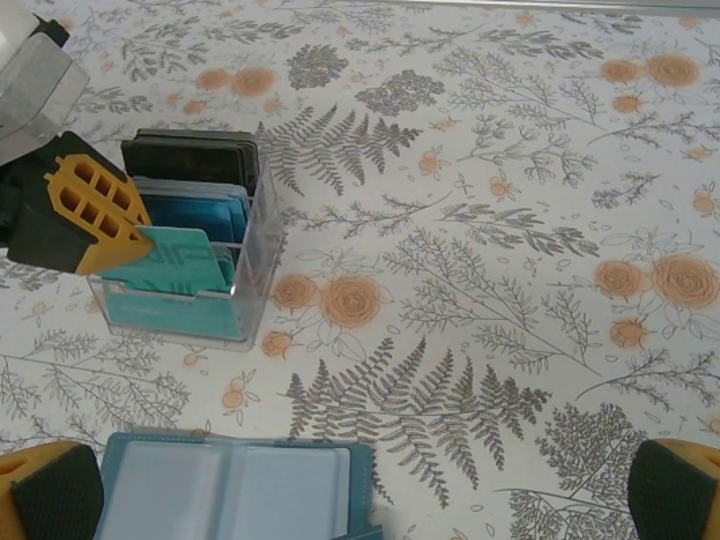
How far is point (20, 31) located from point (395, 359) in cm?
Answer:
25.0 centimeters.
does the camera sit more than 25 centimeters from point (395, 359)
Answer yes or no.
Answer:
Yes.
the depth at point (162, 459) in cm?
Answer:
31.0 centimeters.
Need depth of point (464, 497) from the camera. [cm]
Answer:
28.9 centimeters.
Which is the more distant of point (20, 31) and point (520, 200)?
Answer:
Point (520, 200).
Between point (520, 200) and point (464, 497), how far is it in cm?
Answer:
20.9 centimeters.
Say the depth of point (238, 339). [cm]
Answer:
34.8 centimeters.
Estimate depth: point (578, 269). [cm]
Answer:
35.2 centimeters.
